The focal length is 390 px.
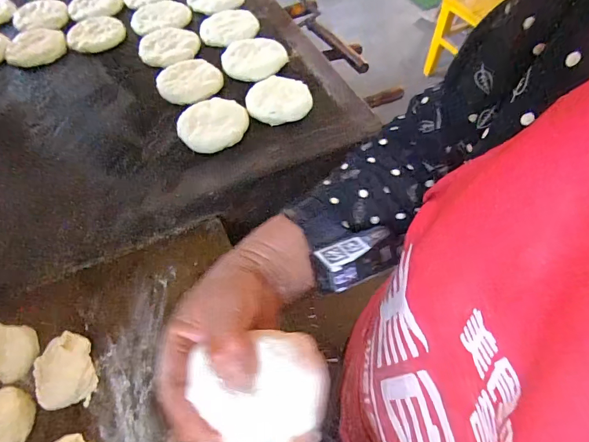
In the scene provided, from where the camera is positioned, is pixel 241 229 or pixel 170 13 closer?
pixel 241 229

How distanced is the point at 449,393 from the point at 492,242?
91mm

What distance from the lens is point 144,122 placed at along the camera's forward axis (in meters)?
0.67

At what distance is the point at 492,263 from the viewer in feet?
0.68

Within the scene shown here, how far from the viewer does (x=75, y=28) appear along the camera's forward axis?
859 millimetres

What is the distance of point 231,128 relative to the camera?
0.65 m

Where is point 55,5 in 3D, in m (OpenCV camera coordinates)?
(-0.585, -0.529, 0.930)

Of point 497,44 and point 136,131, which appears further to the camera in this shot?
point 136,131

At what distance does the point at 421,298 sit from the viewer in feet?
0.82

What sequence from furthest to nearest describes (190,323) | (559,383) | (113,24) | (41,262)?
1. (113,24)
2. (41,262)
3. (190,323)
4. (559,383)

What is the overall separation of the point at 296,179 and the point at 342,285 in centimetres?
37.9

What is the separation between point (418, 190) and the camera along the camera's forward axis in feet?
1.06

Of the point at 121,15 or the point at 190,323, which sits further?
the point at 121,15

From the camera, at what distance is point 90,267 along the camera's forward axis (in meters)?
0.60

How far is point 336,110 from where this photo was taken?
694mm

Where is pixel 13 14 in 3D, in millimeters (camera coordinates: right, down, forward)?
(-662, -487, 892)

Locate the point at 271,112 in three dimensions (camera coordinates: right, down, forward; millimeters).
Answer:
(-40, -187, 663)

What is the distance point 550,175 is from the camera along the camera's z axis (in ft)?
0.60

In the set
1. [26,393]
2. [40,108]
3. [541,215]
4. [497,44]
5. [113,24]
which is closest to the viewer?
[541,215]

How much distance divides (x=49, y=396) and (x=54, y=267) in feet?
0.65

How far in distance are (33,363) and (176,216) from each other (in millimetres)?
267

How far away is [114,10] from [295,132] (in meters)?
0.60

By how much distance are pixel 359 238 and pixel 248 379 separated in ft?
0.42
